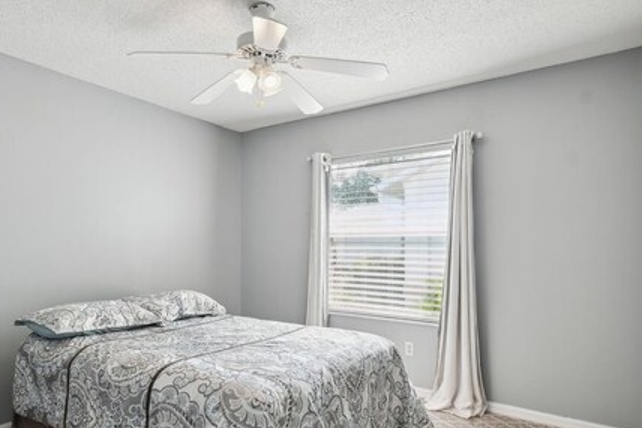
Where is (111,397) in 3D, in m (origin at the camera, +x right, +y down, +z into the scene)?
(-1.00, 0.87, 2.05)

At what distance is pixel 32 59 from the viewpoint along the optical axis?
306cm

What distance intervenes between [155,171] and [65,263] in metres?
1.11

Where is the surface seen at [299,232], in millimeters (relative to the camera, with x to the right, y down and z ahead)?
(-219, 186, 4442)

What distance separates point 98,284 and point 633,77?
397 centimetres

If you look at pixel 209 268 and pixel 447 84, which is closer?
pixel 447 84

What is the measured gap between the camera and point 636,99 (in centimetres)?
304

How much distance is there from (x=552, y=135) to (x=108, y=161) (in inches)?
130

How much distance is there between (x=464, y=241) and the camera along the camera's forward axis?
3.46 meters

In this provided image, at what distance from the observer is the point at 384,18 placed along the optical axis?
8.66 feet

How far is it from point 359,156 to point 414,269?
111cm

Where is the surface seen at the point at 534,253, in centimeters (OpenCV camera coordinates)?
(151, 29, 331)

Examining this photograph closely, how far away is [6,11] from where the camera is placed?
247 centimetres

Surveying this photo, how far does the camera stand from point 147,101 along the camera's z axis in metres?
3.89

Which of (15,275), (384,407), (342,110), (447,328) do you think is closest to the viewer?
(384,407)

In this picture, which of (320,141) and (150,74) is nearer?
(150,74)

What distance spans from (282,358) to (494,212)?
2097mm

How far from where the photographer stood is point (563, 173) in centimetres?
325

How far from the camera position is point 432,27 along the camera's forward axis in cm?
276

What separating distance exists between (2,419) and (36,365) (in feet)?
2.47

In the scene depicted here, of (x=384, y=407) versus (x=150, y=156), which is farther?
(x=150, y=156)

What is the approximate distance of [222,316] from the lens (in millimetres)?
3446

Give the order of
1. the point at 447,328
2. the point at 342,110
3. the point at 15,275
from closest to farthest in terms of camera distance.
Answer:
1. the point at 15,275
2. the point at 447,328
3. the point at 342,110
